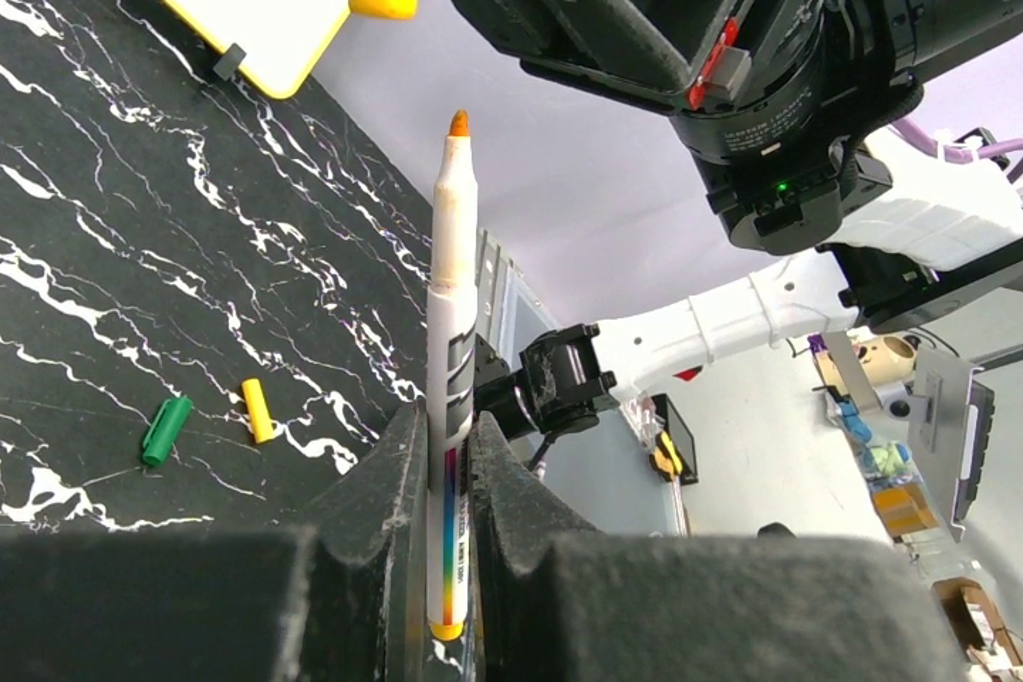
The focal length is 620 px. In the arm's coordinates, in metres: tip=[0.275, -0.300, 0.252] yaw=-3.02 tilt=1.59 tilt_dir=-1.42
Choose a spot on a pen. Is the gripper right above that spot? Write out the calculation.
Pen: pixel (451, 313)
Spot straight below the gripper: (21, 617)
Error right in the image ≈ -0.031 m, after correcting for the viewing angle (in raw pixels, the point is right of the landing spot)
Error up in the image ≈ -0.002 m
Image right, in the arm's axes = (cos(yaw), sin(yaw)) = (cos(-3.02), sin(-3.02)) = (-0.993, -0.121)
Image up, in the arm's axes = (-sin(yaw), cos(yaw)) = (0.121, -0.993)
Move = error right · image right + error up · image up = -0.031 · (-0.993, -0.121) + (-0.002) · (0.121, -0.993) = (0.031, 0.006) m
Target = tip + move = (0.275, -0.300) + (0.031, 0.006) = (0.306, -0.294) m
Distance to move = √(0.031² + 0.006²) = 0.032 m
Lined up (within 0.02 m)? 0.032 ≥ 0.02, so no
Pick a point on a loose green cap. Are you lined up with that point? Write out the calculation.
Loose green cap: pixel (165, 429)
Spot straight below the gripper: (21, 617)
Error right in the image ≈ 0.024 m
Error up in the image ≈ 0.105 m
Image right, in the arm's axes = (cos(yaw), sin(yaw)) = (cos(-3.02), sin(-3.02)) = (-0.993, -0.121)
Image up, in the arm's axes = (-sin(yaw), cos(yaw)) = (0.121, -0.993)
Move = error right · image right + error up · image up = 0.024 · (-0.993, -0.121) + 0.105 · (0.121, -0.993) = (-0.011, -0.107) m
Target = tip + move = (0.275, -0.300) + (-0.011, -0.107) = (0.264, -0.407) m
Distance to move = √((-0.011)² + (-0.107)²) = 0.108 m
Lined up (within 0.02 m)? 0.108 ≥ 0.02, so no
